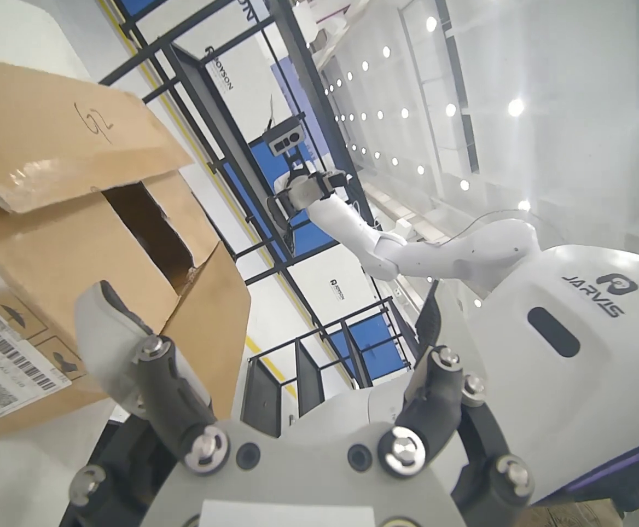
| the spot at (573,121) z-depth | 3.6 m |
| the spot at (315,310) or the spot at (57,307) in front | The spot at (57,307) |
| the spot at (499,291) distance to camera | 0.4 m |
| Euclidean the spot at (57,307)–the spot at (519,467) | 0.2 m |
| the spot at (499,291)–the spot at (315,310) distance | 3.6 m |
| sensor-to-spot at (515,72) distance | 3.8 m |
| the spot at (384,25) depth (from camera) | 4.7 m |
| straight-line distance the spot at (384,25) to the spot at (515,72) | 2.5 m |
